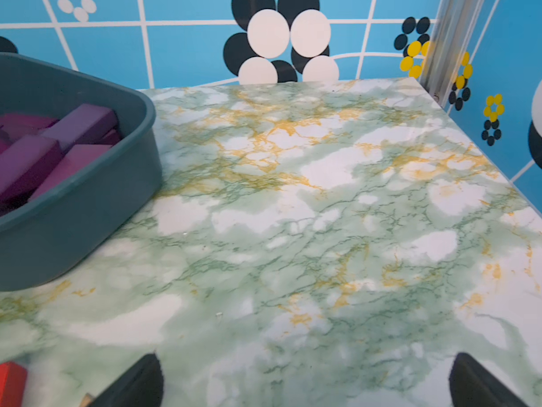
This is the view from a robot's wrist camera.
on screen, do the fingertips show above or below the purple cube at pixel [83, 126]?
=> below
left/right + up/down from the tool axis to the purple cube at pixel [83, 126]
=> 180 millimetres left, 28 millimetres up
